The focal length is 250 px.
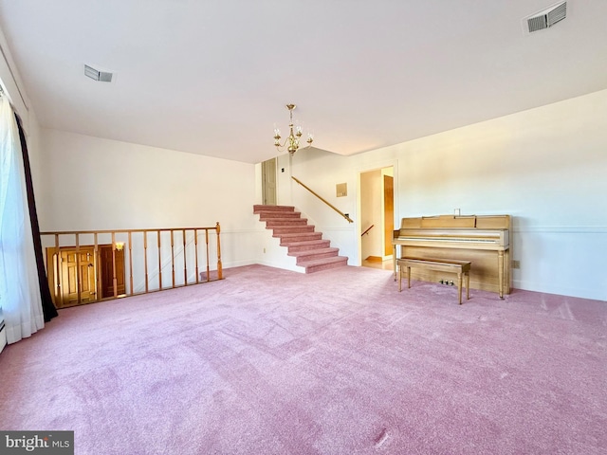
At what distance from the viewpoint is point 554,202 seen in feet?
10.6

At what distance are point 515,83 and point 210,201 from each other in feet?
17.8

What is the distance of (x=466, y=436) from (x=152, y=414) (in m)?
1.55

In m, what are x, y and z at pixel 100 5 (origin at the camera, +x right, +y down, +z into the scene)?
(-1.38, -1.50, 1.68)

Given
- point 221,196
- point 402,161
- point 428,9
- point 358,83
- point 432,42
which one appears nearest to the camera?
point 428,9

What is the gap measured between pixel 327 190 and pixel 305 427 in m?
5.33

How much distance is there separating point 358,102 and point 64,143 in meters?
4.65

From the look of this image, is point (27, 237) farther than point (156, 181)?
No

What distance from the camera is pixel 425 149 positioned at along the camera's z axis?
438cm

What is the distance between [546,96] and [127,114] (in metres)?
5.33

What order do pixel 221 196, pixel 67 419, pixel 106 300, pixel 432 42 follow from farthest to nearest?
pixel 221 196, pixel 106 300, pixel 432 42, pixel 67 419

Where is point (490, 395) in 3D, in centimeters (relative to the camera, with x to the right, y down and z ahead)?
(107, 96, 141)

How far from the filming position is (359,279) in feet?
14.1

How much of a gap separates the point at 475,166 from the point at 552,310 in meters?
2.20

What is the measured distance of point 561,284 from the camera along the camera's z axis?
3207mm

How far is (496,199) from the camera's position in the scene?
3.67 m

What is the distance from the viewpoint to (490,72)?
2.48 meters

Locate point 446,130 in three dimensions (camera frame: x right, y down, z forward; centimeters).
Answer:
(234, -159, 406)

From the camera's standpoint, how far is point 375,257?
6734 millimetres

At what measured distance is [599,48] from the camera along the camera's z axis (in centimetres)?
218

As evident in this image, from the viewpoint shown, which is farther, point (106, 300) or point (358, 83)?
point (106, 300)

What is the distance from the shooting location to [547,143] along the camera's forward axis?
3.27 m

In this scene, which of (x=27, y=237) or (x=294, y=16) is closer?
(x=294, y=16)
